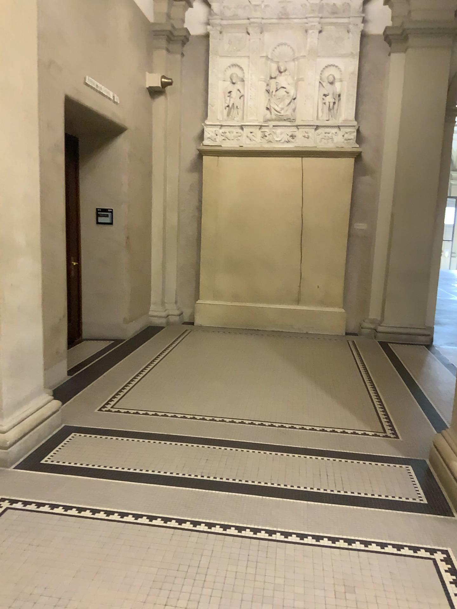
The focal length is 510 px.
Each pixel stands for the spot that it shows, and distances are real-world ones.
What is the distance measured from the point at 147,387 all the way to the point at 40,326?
1.27 meters

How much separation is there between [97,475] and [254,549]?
1.17m

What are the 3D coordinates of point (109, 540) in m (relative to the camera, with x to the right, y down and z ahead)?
(-0.59, 1.21, 2.52)

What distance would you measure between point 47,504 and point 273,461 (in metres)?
1.44

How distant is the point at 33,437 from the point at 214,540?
5.35 ft

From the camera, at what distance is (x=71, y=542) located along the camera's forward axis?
2.49 m

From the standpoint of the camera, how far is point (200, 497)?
2939 mm

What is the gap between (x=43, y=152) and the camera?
422 cm

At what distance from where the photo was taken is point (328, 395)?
4762 mm

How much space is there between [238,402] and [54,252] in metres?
2.12

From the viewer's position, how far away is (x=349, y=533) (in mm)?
2615

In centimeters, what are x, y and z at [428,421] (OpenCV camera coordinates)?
(166, 102, 420)

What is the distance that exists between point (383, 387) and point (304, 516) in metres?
2.47

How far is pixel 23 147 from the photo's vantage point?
3.23 m

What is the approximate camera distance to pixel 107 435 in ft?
12.2

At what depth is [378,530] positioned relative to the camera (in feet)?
8.71

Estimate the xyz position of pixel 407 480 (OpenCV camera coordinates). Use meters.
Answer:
(1.14, 1.16, 3.21)

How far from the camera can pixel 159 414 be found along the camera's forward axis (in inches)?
165
